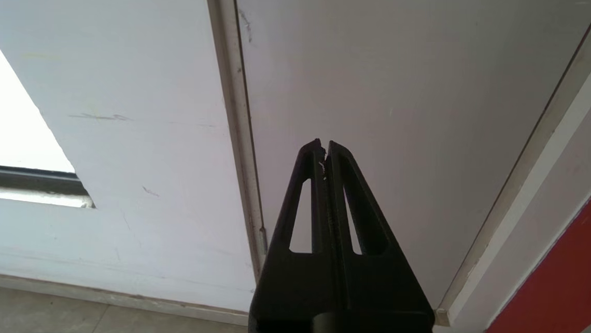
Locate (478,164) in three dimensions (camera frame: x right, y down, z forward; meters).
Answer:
(0.344, -0.003, 0.634)

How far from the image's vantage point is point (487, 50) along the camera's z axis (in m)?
0.498

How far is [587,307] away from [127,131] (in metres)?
0.896

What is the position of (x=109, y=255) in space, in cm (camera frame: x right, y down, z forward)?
(-56.2, 27.1, 102.3)

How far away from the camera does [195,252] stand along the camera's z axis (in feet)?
3.047

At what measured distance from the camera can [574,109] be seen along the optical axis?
525 millimetres

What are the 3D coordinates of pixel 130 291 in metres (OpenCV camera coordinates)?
(-0.570, 0.433, 1.167)

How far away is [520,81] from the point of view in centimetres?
52.0

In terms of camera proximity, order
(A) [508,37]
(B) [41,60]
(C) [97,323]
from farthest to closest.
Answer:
(C) [97,323] → (B) [41,60] → (A) [508,37]

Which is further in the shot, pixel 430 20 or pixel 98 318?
pixel 98 318

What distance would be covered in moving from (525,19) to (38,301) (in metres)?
1.652

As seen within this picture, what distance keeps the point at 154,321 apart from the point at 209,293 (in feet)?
0.932

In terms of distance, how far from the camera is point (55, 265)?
113.9 cm

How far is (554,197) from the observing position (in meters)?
0.612

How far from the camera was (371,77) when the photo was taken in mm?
554

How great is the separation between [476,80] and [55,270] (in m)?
1.371

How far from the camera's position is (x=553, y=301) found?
0.667 metres

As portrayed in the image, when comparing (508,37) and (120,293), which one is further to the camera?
(120,293)

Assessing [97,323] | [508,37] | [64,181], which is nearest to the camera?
[508,37]

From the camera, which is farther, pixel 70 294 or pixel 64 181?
pixel 70 294

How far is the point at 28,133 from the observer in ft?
2.756

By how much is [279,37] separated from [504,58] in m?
0.340

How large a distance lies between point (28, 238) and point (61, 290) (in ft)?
0.991
